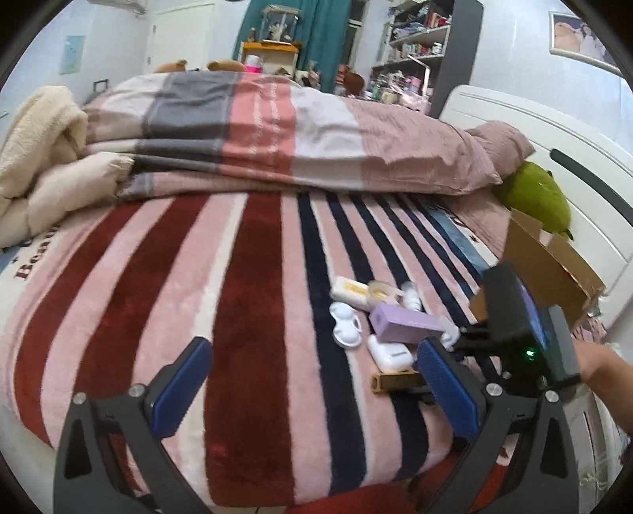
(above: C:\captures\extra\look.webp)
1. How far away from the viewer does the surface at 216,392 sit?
18.1 centimetres
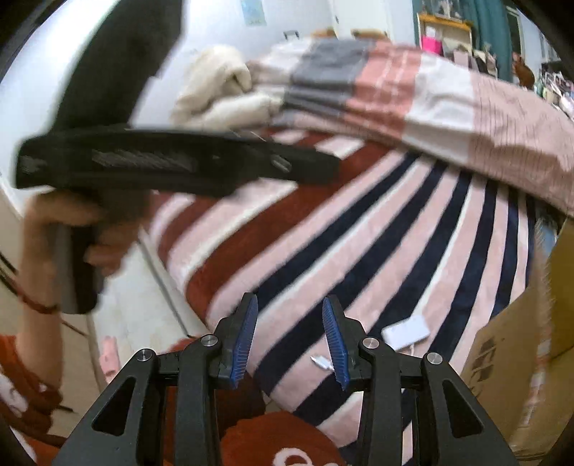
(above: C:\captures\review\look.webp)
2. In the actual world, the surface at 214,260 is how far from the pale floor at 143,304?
86.9 centimetres
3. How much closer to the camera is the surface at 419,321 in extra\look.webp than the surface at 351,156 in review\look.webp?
20.0 centimetres
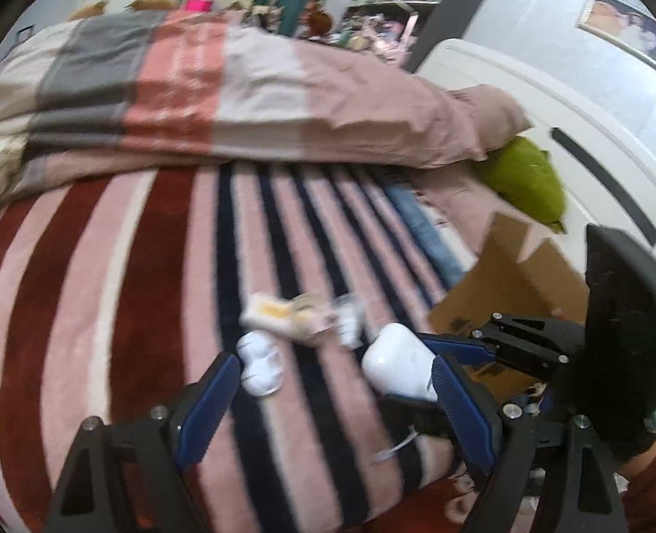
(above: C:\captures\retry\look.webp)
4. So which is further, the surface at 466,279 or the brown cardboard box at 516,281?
The surface at 466,279
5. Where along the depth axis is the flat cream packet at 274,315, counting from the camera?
26.3 centimetres
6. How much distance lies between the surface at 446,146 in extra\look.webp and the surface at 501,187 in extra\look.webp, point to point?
31.4 centimetres
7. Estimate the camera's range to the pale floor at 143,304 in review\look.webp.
87.2 centimetres
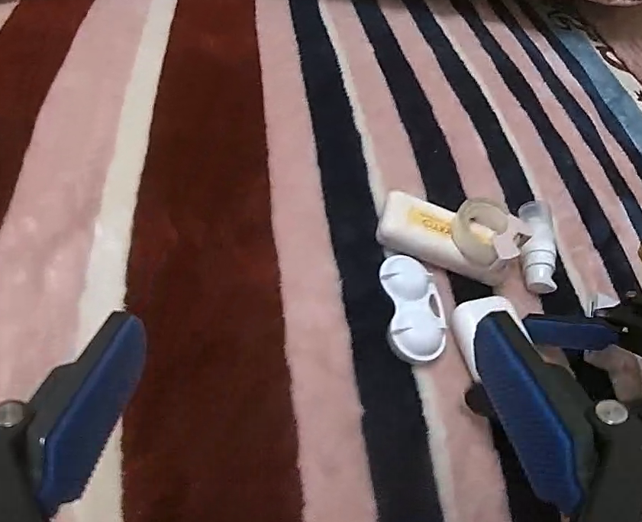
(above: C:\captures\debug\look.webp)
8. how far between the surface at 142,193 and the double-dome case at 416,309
16.0 centimetres
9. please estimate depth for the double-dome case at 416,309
23.9 centimetres
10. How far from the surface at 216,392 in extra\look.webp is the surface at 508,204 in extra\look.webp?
94.3 centimetres
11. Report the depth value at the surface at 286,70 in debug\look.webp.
33.6 centimetres
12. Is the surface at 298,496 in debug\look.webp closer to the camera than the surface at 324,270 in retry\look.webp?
Yep
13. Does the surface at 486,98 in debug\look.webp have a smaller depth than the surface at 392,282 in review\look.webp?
Nope
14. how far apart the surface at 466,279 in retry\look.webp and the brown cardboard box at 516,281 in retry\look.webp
8.1 centimetres
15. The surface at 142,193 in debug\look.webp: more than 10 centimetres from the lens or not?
Yep
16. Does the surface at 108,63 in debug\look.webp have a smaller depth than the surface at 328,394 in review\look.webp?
Nope
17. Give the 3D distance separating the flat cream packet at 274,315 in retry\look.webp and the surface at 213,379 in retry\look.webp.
17.3 centimetres
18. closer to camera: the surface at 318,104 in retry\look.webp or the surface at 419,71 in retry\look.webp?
The surface at 318,104 in retry\look.webp
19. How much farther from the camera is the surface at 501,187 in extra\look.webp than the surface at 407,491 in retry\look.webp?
44.6 centimetres
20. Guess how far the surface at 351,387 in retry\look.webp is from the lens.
25.3 centimetres
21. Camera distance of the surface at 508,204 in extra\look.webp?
62.6 centimetres
